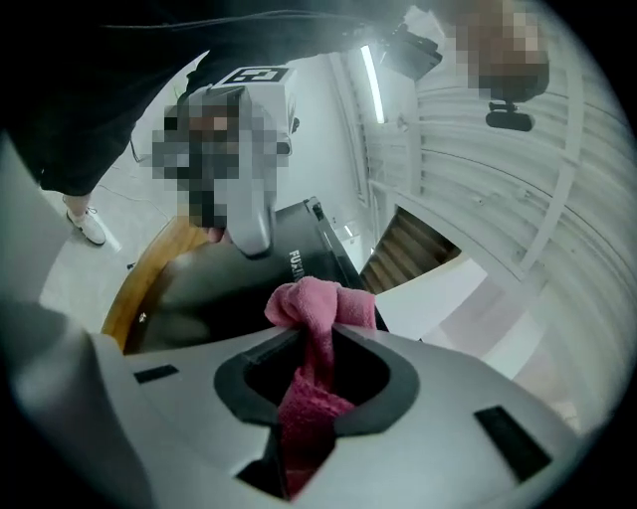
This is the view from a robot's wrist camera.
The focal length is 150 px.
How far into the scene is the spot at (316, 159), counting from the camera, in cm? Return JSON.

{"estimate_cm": 291}

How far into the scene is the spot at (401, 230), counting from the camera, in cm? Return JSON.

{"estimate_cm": 242}

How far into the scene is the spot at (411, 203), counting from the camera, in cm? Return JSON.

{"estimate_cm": 189}

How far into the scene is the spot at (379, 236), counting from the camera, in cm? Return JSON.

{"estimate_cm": 347}

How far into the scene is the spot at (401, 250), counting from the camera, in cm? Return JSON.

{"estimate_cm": 242}

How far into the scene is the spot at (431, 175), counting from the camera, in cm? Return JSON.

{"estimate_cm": 159}

